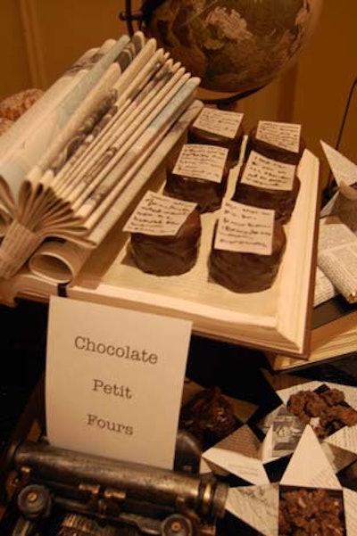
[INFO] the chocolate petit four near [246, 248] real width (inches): 2.0
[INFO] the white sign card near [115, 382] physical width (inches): 4.2
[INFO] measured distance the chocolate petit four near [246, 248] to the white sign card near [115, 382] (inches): 5.2
